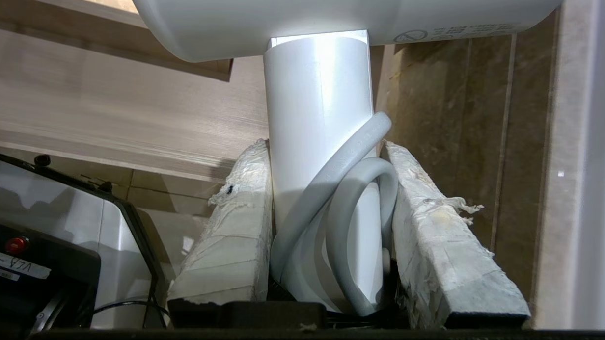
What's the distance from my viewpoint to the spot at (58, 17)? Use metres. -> Looks like 0.451 metres.
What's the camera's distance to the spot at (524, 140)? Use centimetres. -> Roughly 36.3 centimetres.
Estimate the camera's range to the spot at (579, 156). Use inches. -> About 13.0 inches.
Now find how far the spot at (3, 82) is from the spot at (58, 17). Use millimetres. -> It's about 155 millimetres.
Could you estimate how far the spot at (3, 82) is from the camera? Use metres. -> Looks like 0.497 metres.
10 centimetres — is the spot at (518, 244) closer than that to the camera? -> No
